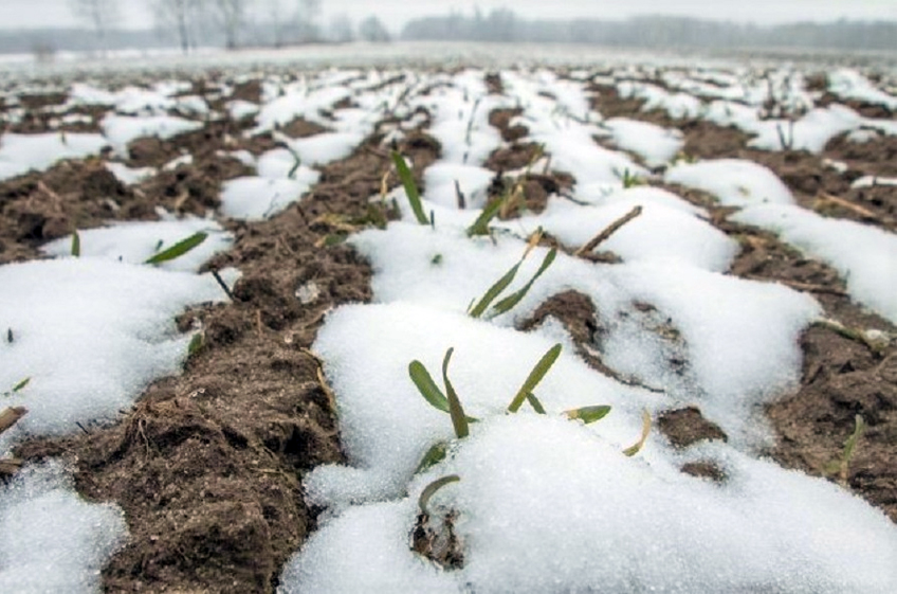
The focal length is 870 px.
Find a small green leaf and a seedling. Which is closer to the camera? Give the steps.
Small green leaf: at (454, 400), depth ≈ 39.1 cm
Seedling: at (508, 282), depth ≈ 52.4 cm
Compare the depths: 39.1 < 52.4
Closer to the camera: small green leaf
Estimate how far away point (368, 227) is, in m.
0.675
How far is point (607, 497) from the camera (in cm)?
37.1
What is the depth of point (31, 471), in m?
0.397
